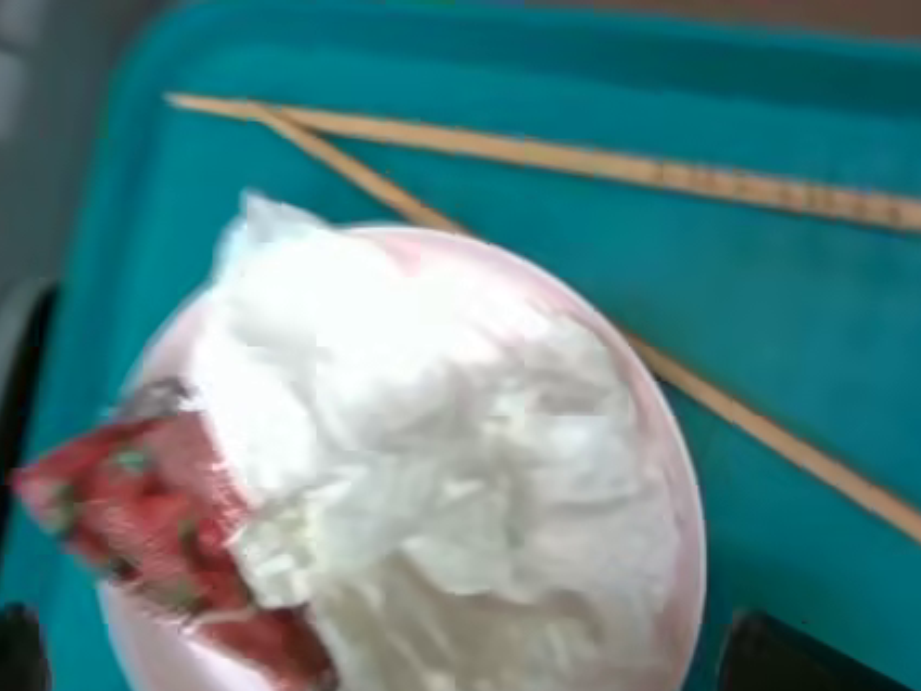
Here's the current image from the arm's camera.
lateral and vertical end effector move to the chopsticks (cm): 6.4 right; 4.6 up
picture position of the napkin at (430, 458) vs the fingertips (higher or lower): higher
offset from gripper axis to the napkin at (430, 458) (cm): 1.4 right; 3.1 down
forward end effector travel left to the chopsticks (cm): 14.2
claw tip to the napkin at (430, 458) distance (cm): 10.9
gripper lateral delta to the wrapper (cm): 6.8 left
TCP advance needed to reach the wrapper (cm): 10.4
